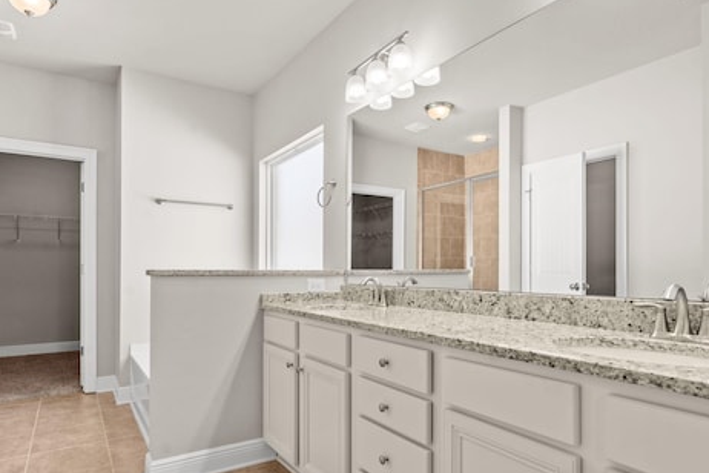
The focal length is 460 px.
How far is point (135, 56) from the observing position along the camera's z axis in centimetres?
343

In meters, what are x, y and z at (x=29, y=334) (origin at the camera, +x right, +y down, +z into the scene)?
(-3.69, 1.11, 5.03)

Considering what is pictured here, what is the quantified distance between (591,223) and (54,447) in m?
2.93

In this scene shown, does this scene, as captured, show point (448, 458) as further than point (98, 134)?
No

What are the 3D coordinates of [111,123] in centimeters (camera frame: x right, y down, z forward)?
(-209, -96, 391)

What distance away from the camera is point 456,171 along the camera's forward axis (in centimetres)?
205

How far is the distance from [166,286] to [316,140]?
157 centimetres

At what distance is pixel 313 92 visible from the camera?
10.5 ft

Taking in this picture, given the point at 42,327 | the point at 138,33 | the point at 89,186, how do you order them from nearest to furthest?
the point at 138,33 < the point at 89,186 < the point at 42,327

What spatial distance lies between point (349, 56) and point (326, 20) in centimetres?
38

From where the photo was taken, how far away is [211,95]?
4013 mm

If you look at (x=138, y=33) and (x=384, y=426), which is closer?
(x=384, y=426)

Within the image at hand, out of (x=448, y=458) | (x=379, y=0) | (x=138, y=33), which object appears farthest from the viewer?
(x=138, y=33)

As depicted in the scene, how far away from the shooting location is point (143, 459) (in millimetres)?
2357

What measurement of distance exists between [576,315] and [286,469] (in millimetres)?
1604

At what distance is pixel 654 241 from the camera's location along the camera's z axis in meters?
1.35

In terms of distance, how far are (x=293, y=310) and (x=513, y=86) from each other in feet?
4.22

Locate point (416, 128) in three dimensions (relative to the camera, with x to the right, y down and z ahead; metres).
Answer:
(0.31, -0.53, 2.31)

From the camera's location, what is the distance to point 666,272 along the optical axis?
4.31ft

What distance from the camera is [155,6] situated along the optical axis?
284cm

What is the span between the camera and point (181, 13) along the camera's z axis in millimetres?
2917

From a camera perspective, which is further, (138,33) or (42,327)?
(42,327)

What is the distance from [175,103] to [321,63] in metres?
1.45
